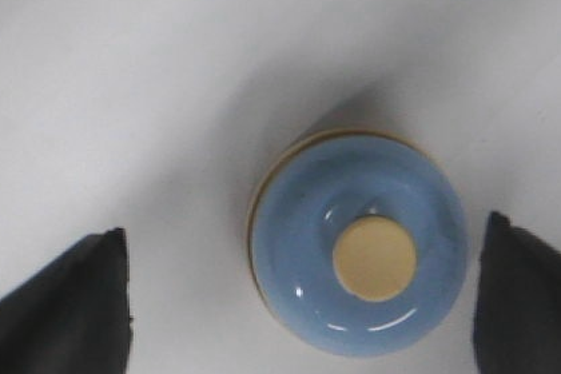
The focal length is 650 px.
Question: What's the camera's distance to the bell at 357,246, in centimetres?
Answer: 15.8cm

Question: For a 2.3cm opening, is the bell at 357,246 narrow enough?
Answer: No

